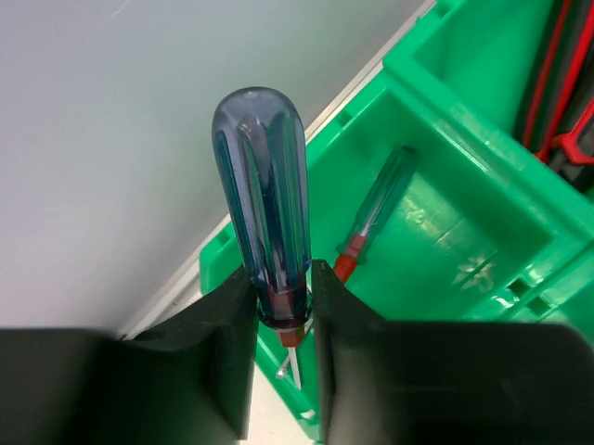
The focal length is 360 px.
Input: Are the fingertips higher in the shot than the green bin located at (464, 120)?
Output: no
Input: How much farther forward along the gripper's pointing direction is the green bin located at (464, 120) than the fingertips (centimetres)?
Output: 5.6
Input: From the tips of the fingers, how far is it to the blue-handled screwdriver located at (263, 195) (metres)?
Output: 0.063
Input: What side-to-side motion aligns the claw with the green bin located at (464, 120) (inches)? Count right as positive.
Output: +3.1
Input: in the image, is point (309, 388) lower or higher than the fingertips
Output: lower
